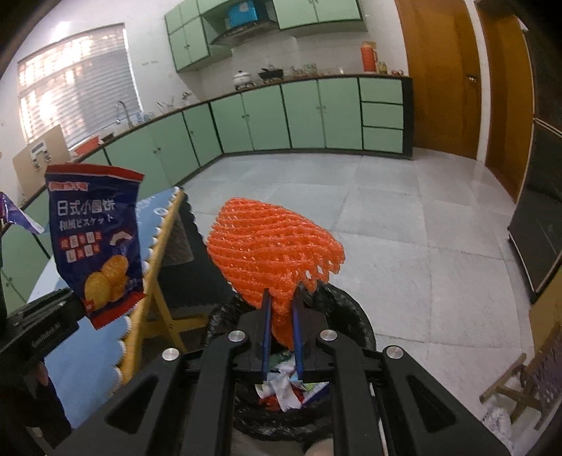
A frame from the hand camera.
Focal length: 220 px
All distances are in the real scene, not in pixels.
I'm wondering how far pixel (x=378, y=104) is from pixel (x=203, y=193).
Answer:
The distance from pixel (x=203, y=193) to pixel (x=378, y=104) is 1.71 m.
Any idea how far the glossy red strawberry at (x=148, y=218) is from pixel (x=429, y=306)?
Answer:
This image doesn't seem to have a glossy red strawberry in it.
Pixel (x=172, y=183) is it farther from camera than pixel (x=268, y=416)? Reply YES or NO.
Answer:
YES.
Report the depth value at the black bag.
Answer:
The z-distance from the camera to the black bag is 0.40 m.
